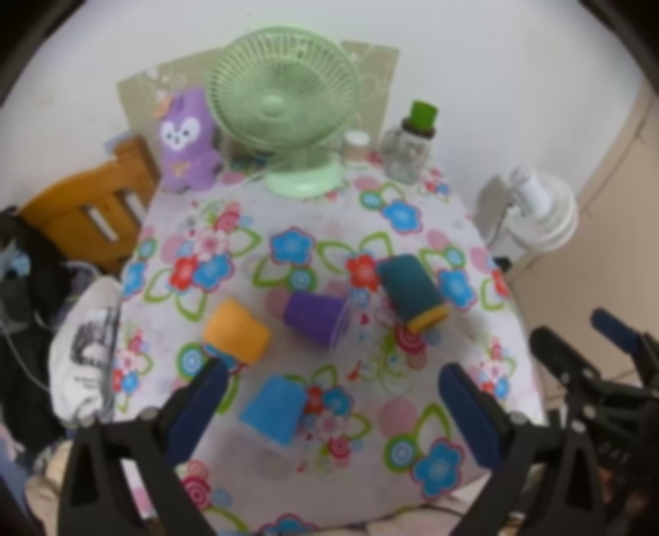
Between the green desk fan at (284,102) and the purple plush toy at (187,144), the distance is twenty-five centimetres.
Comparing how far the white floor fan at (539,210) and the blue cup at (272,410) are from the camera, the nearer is the blue cup.
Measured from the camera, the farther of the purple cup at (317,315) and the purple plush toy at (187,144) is the purple plush toy.
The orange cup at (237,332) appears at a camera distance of twenty-eight centimetres.
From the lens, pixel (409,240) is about forty-four centimetres away.
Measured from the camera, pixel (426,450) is twenty-eight centimetres away.
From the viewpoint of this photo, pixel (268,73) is twenty-two centimetres away.
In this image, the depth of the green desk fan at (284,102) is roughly twenty-five centimetres.
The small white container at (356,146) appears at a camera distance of forty-eight centimetres.
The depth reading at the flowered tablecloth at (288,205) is forty-five centimetres.
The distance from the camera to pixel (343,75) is twenty-three centimetres.
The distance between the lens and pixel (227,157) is fifty-one centimetres.
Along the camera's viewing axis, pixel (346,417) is thirty centimetres out.
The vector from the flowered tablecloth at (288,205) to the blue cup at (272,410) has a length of thirty-six centimetres.
